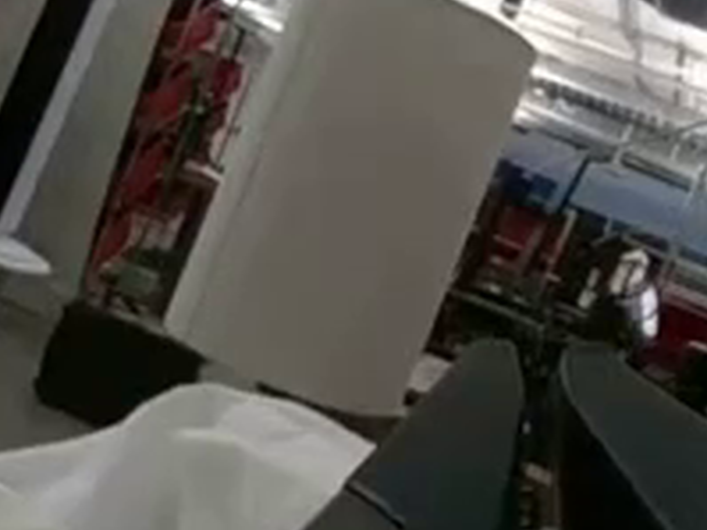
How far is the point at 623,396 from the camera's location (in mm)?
90

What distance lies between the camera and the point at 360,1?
2.108 feet

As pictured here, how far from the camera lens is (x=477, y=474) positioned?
0.08 metres

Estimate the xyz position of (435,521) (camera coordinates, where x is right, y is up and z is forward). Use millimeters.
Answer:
(5, -15, 70)

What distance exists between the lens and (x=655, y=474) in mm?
76

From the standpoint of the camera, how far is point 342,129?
65.5cm

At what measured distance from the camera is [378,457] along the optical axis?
0.08 m

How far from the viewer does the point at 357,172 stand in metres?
0.66

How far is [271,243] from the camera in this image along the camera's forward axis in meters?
0.67

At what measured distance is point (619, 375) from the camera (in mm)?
94
